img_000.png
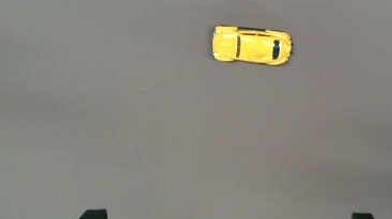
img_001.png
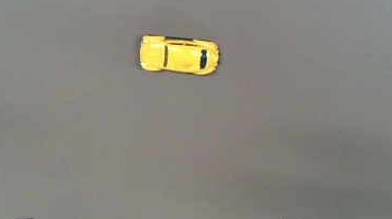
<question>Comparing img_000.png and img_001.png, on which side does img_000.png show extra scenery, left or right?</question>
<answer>left</answer>
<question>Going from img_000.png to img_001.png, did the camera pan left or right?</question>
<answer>right</answer>
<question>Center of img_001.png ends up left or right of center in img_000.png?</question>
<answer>right</answer>
